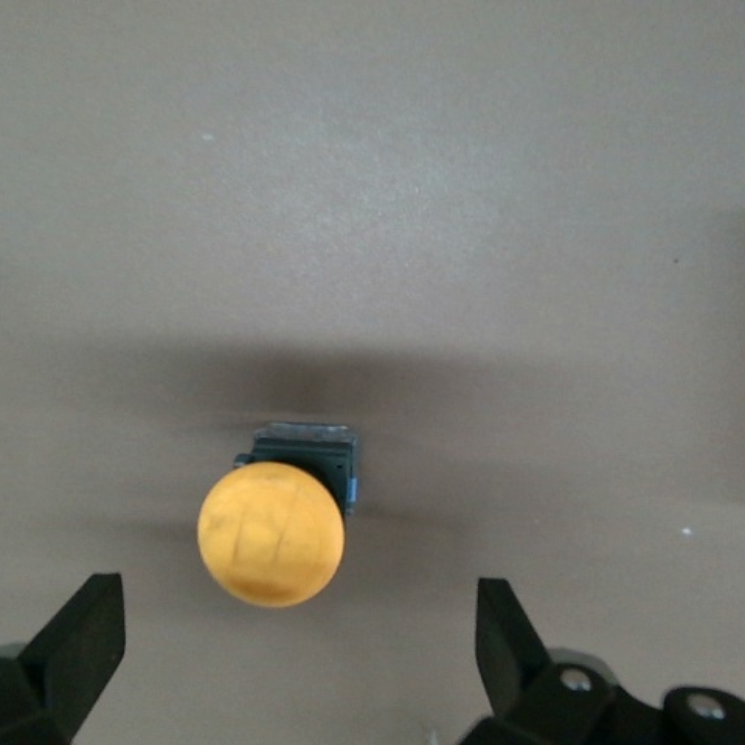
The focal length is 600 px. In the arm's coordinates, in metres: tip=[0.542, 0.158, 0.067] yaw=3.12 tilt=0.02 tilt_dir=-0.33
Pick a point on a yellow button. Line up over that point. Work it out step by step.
Yellow button: pixel (272, 533)
Spot straight below the gripper: (305, 593)
Offset right in the picture: about -0.007 m
Offset up in the picture: about 0.021 m
Picture right, in the arm's axes = (cos(yaw), sin(yaw)) = (cos(3.12), sin(3.12)) = (-1.000, 0.022)
Picture up, in the arm's axes = (-sin(yaw), cos(yaw)) = (-0.022, -1.000)
Move = offset right * picture right + offset up * picture up = -0.007 * (-1.000, 0.022) + 0.021 * (-0.022, -1.000) = (0.007, -0.021) m
New position = tip + move = (0.542, 0.158) + (0.007, -0.021) = (0.549, 0.137) m
Distance to move = sqrt(0.007^2 + (-0.021)^2) = 0.022 m
Lined up before moving (within 0.02 m)? 0.022 >= 0.02, so no
